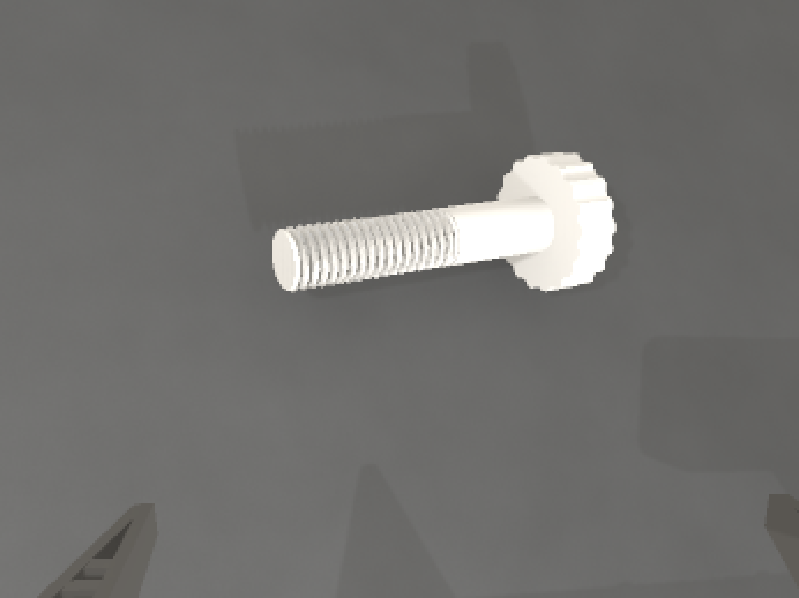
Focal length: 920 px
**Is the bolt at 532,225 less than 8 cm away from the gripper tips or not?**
No

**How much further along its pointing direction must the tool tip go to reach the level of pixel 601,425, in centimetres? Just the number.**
15.4

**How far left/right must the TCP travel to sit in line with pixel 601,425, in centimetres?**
right: 6.4

